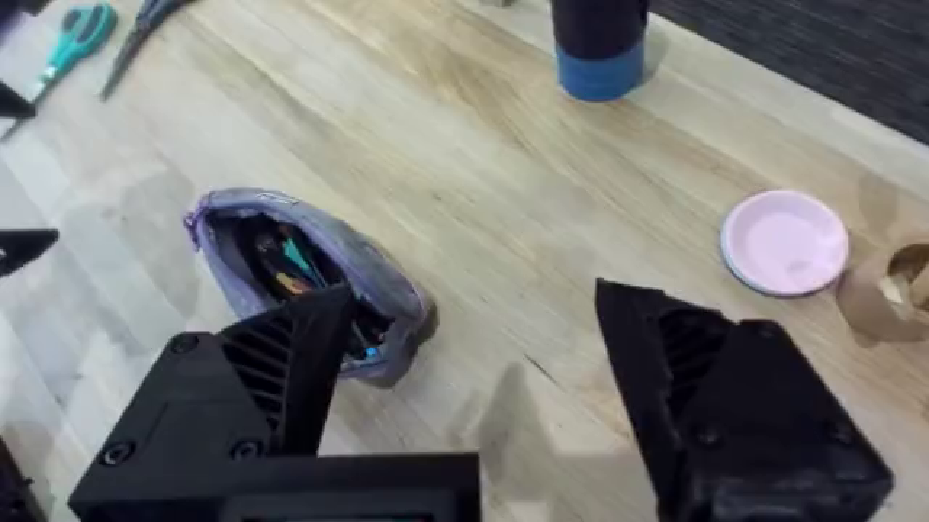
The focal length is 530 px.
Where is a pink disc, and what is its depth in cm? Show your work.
Pixel: (781, 237)
Edges: (785, 190), (785, 295)
Size in the image = 295 − 190 = 105 px
True size ≈ 8.0 cm
Distance from the camera = focal length × true size ÷ size in the image = 530 × 8.0 ÷ 105 = 40.4 cm
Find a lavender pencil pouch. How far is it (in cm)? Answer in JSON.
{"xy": [237, 208], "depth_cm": 40.7}
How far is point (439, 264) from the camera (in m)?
0.455
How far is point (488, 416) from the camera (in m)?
0.405
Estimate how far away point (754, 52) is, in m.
1.420
